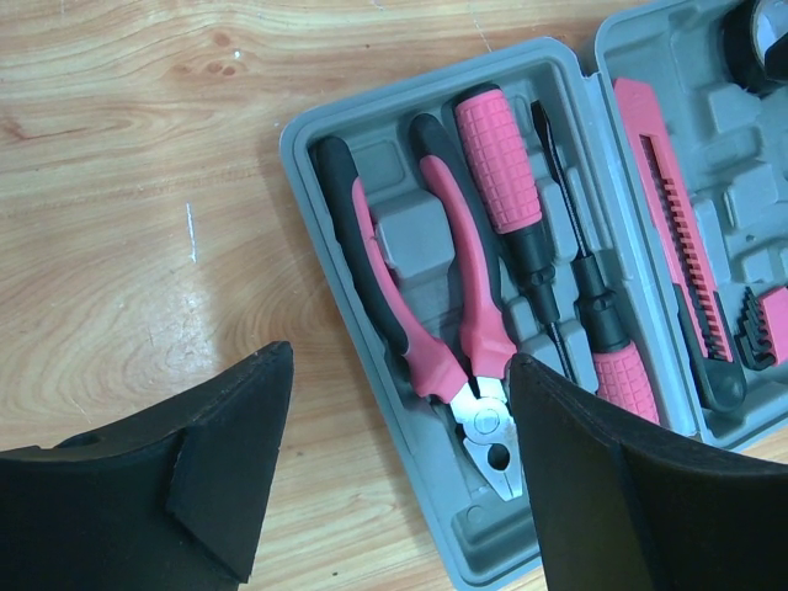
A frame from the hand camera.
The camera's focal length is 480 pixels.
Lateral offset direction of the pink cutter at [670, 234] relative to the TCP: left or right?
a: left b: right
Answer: b
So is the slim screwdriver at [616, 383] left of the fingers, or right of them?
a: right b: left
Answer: a
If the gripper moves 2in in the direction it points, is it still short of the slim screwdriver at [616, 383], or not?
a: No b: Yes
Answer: a
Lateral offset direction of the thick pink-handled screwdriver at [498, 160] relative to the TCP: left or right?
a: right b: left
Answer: a
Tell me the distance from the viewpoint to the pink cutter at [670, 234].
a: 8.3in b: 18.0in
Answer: a
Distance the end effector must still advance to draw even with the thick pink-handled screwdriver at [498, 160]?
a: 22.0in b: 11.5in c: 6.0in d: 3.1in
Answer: d
